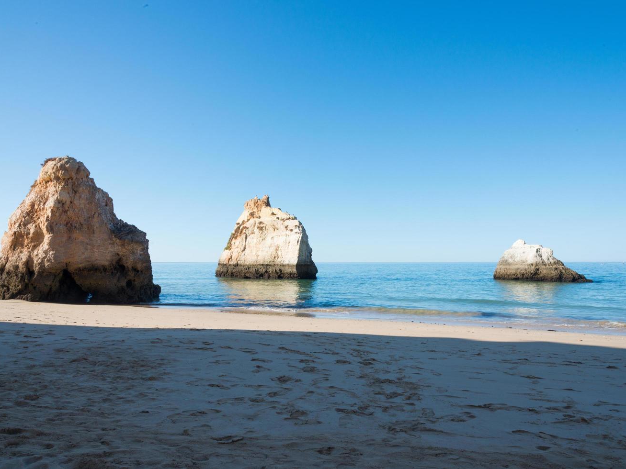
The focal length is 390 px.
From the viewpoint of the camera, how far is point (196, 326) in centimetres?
1027

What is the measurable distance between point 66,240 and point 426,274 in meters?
60.4

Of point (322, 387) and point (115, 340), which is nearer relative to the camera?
point (322, 387)

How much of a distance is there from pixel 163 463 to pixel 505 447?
2.42 m

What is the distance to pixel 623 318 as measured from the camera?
54.1 feet

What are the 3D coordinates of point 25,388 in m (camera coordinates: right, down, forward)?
(-2.88, 1.55, 4.02)

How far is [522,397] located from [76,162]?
19916 mm

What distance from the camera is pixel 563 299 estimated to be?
80.2 ft

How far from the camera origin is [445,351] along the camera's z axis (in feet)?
23.4

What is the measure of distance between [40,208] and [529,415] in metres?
20.5

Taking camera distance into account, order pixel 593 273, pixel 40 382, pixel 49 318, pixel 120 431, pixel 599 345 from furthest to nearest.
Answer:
pixel 593 273
pixel 49 318
pixel 599 345
pixel 40 382
pixel 120 431

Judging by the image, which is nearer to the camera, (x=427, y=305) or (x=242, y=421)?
(x=242, y=421)

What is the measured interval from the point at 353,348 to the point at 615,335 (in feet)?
31.0

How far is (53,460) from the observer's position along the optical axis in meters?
2.49

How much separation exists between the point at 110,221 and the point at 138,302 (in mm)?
4247

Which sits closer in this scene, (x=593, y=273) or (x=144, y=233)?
(x=144, y=233)

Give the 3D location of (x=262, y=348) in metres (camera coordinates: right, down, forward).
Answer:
(-0.84, 1.90, 6.52)

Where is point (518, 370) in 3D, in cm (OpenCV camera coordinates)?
(302, 201, 559)

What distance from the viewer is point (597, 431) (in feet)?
10.6

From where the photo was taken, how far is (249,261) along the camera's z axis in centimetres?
5268

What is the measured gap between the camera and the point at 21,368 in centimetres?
475

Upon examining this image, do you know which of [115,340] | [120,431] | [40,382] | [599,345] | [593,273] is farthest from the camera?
[593,273]

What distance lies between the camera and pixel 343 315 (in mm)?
17037
